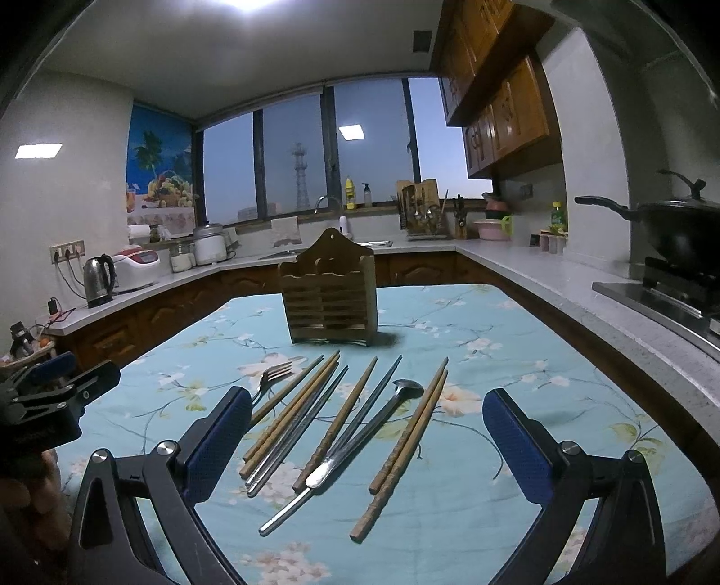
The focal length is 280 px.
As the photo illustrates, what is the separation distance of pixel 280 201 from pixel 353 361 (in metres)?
2.135

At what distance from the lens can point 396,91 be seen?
1786 millimetres

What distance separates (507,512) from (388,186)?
7.179ft

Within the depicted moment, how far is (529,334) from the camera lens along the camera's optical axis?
402mm

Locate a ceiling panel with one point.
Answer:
(252, 4)

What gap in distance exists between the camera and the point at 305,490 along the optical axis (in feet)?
0.577

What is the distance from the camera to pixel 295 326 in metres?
0.463

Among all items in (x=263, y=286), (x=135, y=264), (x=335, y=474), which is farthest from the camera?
(x=263, y=286)

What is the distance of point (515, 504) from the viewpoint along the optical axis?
13.8 centimetres

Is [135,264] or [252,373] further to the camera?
[135,264]

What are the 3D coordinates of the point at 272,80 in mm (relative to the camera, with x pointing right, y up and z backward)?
(-766, 1878, -1605)

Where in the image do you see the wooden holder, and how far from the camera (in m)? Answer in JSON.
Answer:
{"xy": [328, 296], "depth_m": 0.429}

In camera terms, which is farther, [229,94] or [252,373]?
[229,94]

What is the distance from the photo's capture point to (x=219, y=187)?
7.044ft

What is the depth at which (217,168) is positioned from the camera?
2.096 meters

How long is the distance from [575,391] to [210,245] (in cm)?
217.3

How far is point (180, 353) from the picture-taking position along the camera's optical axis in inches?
17.32

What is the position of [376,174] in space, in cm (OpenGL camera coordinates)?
(8.2, 106.3, -201.0)

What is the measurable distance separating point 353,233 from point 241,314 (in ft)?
4.701
